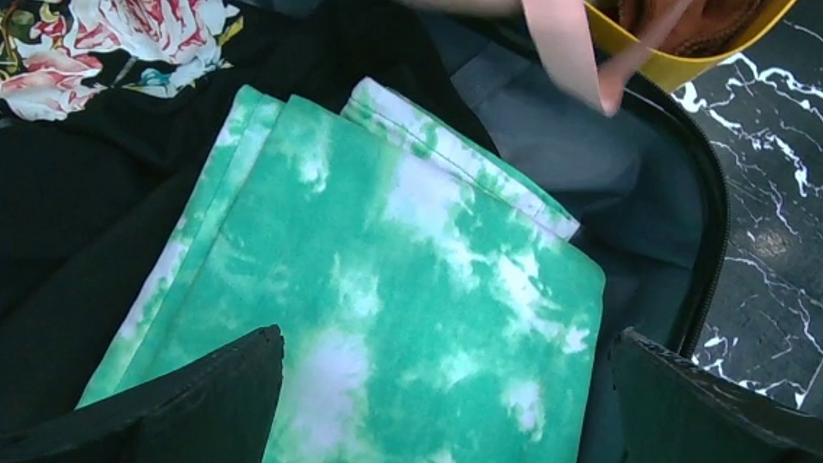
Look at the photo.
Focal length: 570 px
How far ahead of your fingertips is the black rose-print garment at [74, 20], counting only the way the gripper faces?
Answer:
19.6 cm.
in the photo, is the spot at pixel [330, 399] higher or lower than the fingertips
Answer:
Lower.
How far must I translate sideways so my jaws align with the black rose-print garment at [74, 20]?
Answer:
19.1 cm to the left.
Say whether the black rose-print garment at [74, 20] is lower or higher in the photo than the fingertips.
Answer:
Higher.
